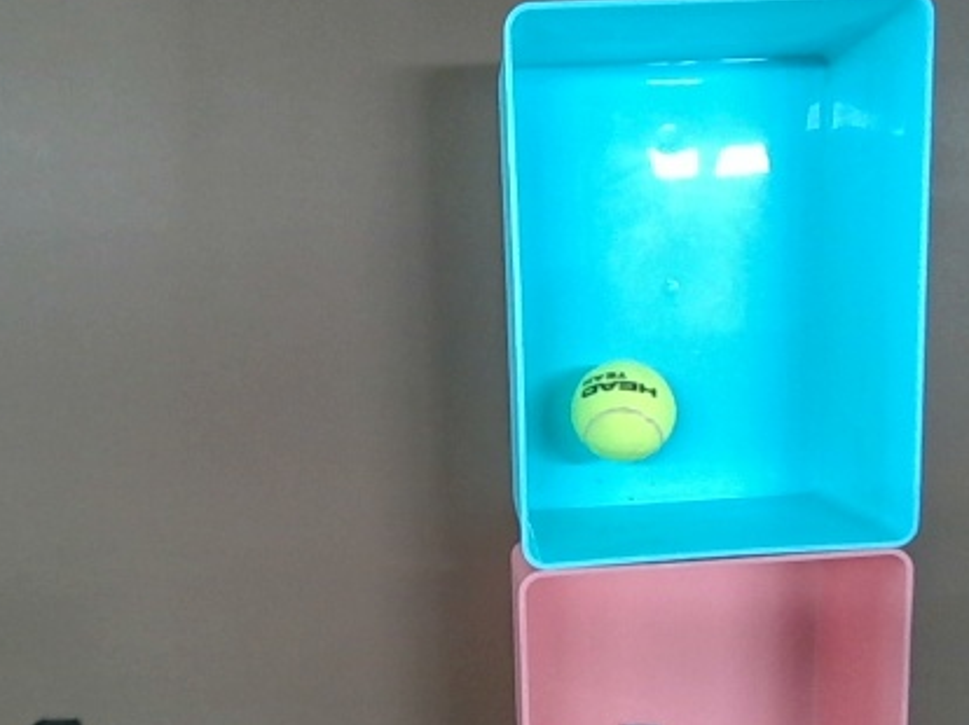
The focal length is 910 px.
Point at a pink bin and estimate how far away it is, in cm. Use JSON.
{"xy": [768, 660], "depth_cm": 65.6}
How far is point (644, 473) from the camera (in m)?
0.64
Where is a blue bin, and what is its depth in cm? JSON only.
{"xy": [717, 155], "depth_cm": 60.8}
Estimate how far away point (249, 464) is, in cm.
62.2
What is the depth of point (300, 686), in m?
0.64
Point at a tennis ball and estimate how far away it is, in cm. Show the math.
Position in the image: (623, 401)
Opposite edges: (572, 410), (675, 410)
Size in pixels = 675 - 572 = 103 px
Real size ≈ 6.5 cm
Depth = focal length × real size / size in pixels = 910 × 6.5 / 103 = 57.4 cm
